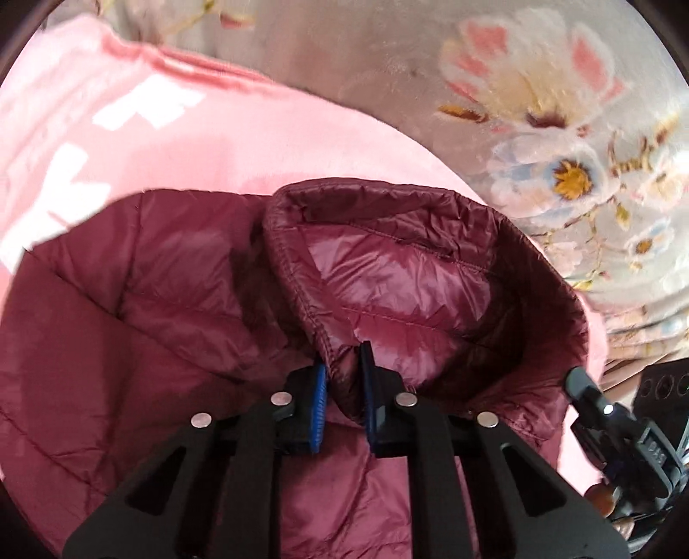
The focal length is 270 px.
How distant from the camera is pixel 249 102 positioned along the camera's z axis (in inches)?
8.39

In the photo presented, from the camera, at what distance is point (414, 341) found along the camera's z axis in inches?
7.07

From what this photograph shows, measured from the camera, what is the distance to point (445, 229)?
0.190 meters

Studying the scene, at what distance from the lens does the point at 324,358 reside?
0.334ft

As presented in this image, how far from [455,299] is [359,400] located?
0.133m

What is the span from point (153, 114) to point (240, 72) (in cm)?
11.4

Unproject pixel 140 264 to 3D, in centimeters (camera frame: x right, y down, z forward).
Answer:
(-10.7, -0.8, 10.9)

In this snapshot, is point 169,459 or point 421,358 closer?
point 169,459

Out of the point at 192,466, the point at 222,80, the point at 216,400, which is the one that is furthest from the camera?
the point at 222,80

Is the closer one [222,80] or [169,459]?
[169,459]

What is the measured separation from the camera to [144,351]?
9.8cm

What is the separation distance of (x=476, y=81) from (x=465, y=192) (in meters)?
0.161

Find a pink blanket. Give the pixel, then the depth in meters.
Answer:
(207, 137), 0.176 meters

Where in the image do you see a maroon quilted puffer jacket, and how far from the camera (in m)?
(151, 309), 0.107 m

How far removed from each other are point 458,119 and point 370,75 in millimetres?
107

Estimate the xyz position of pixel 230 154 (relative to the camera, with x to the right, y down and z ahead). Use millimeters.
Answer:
(-89, -99, 179)

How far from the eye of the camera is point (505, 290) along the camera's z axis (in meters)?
0.194

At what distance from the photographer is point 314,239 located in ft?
0.552

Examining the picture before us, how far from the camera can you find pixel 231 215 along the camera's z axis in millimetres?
141
